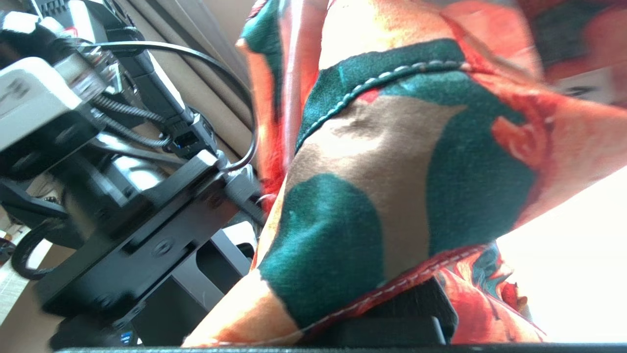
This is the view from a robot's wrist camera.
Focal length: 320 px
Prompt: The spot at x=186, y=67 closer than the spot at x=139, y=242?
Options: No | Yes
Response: No

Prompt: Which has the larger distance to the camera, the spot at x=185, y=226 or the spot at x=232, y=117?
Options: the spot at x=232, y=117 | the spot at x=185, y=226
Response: the spot at x=232, y=117

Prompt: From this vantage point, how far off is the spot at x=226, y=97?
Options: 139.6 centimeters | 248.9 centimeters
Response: 139.6 centimeters

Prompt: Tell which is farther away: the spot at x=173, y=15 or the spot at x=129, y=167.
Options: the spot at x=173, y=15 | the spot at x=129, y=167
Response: the spot at x=173, y=15

